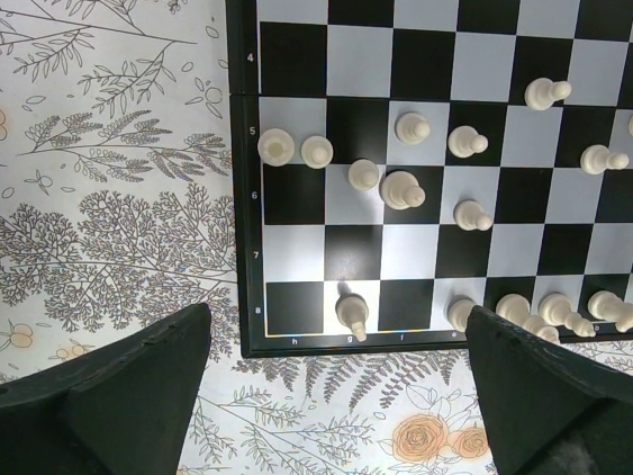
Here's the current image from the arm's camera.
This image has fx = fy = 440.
**Question:** With the camera looking straight north, which compass direction, east or west, leads from the white pawn located at (543, 91) toward the cream-white rook located at (413, 130)?
**Answer:** West.

**Question:** If the robot grabbed at the view's centre and missed the cream-white rook located at (413, 130), on which side of the cream-white rook located at (413, 130) did that attempt land, right or left?
**Answer:** Left.

